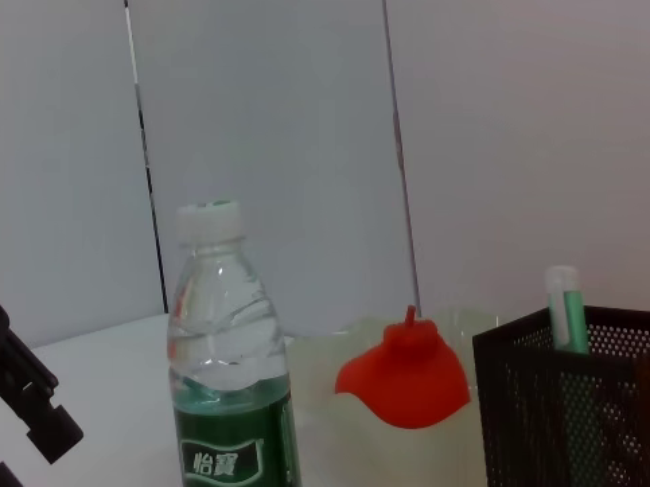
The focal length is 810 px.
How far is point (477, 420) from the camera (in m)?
0.49
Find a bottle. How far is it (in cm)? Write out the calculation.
Location: (228, 366)
Edges: (167, 354), (282, 341)
Size in pixels = sqrt((282 - 167)**2 + (354 - 341)**2) = 116 px
Actual size ~ 5.8 cm
Distance from the camera = focal length * actual size / size in pixels = 810 * 5.8 / 116 = 40.5 cm
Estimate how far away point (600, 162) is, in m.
0.55
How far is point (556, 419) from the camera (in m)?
0.34
